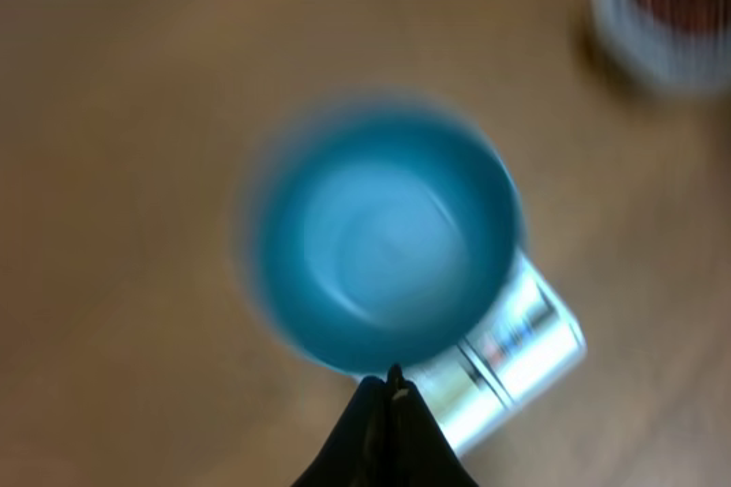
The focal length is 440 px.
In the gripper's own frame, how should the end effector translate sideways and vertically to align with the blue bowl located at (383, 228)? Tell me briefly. Shift 0.7 cm left and 6.8 cm down.
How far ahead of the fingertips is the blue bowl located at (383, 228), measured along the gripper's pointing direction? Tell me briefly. Approximately 24.0 cm.
